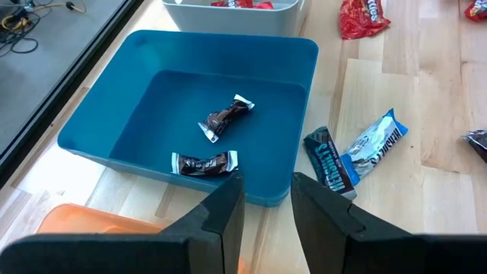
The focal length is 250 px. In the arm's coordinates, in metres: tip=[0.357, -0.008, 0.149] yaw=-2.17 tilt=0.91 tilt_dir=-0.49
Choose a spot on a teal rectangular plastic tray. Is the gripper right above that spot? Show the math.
Teal rectangular plastic tray: pixel (137, 90)
Where the gripper would land: (278, 242)
Offset right in the image ≈ -0.189 m
Offset up in the image ≈ 0.205 m
Image right, in the arm's axes = (cos(yaw), sin(yaw)) = (cos(-2.17), sin(-2.17)) = (-0.564, -0.826)
Image up, in the arm's axes = (-sin(yaw), cos(yaw)) = (0.826, -0.564)
Move = offset right · image right + offset up · image up = -0.189 · (-0.564, -0.826) + 0.205 · (0.826, -0.564) = (0.276, 0.040) m
Target = tip + move = (0.357, -0.008) + (0.276, 0.040) = (0.633, 0.032) m
Distance to move = √(0.276² + 0.040²) = 0.279 m
Lined up (within 0.02 m)? 0.279 ≥ 0.02, so no
